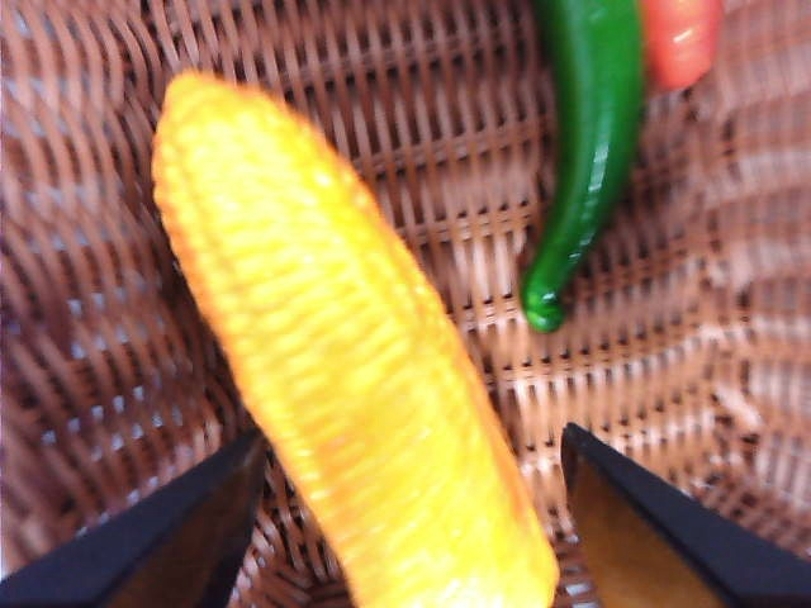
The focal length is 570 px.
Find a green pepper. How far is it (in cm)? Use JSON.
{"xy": [583, 166], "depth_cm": 13.3}
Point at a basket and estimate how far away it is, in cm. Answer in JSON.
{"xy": [382, 127], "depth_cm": 14.8}
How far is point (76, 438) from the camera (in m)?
0.110
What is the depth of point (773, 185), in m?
0.135
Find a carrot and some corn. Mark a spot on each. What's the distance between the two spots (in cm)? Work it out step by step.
Carrot: pixel (678, 38), depth ≈ 13.3 cm
Corn: pixel (356, 381), depth ≈ 10.9 cm
Difference in the image plane ≈ 10.4 cm
Depth difference = 13.3 - 10.9 = 2.4 cm
Straight-line distance = sqrt(difference in the image plane^2 + depth difference^2) = sqrt(10.4^2 + 2.4^2) = 10.7 cm
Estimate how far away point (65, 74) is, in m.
0.119
